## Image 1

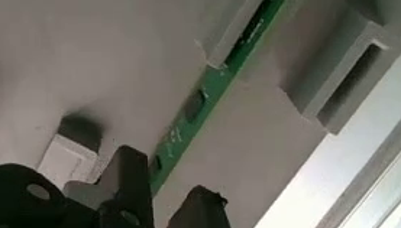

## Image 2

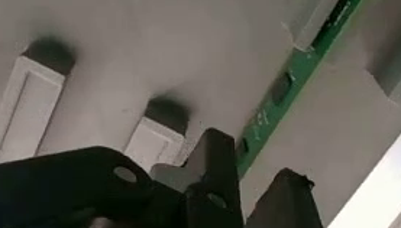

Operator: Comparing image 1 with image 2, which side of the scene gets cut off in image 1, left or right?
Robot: Left.
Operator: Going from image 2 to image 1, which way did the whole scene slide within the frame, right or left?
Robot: Left.
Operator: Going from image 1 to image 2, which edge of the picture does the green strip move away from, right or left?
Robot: Left.
